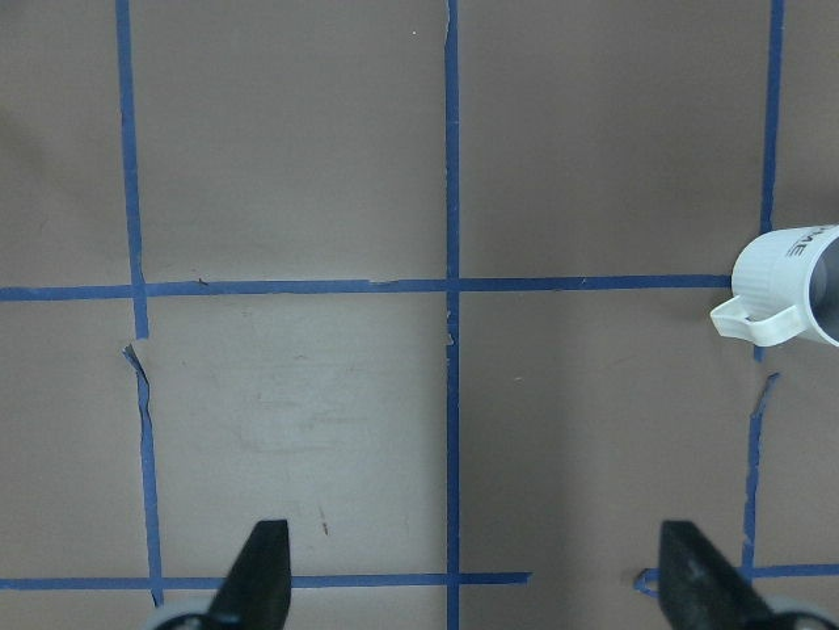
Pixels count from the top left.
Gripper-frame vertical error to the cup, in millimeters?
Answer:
up 56
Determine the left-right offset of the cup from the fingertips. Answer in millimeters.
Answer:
right 221
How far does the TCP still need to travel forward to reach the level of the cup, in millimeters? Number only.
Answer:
244
